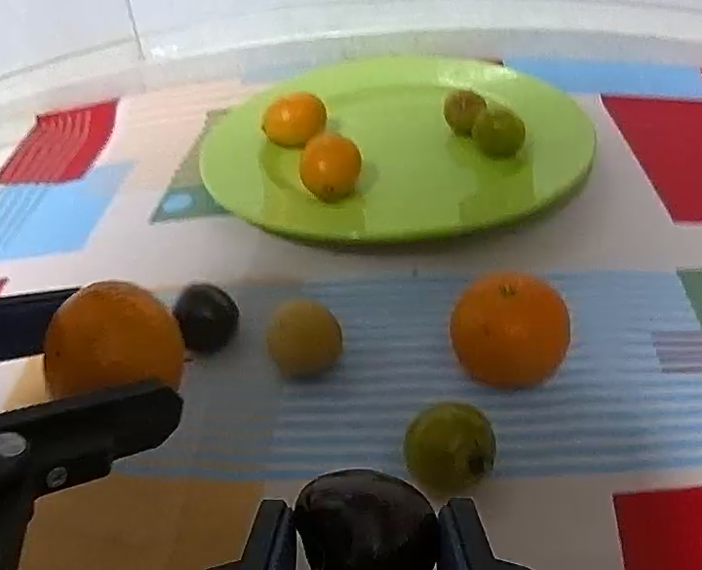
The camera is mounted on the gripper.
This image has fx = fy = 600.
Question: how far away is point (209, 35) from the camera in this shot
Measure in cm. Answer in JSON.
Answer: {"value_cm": 42.8}

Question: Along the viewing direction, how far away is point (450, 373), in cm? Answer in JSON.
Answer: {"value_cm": 21.4}

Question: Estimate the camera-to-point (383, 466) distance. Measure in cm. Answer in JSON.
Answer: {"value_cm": 18.8}

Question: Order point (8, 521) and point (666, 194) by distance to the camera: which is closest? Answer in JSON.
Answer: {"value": "point (8, 521)"}

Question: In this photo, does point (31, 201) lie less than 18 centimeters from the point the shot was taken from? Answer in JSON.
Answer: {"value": false}

